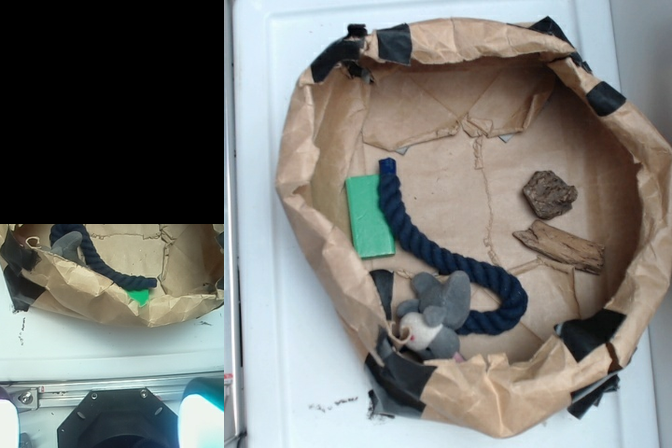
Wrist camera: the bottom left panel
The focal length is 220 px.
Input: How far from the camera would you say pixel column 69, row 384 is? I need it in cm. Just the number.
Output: 28.9
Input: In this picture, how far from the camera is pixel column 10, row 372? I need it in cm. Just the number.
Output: 28.1
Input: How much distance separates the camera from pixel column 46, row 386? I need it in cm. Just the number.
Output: 28.7
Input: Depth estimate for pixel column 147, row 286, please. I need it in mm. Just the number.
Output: 277
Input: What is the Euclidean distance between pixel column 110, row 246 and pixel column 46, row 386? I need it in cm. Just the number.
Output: 20.4
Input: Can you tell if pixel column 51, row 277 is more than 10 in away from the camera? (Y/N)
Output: N
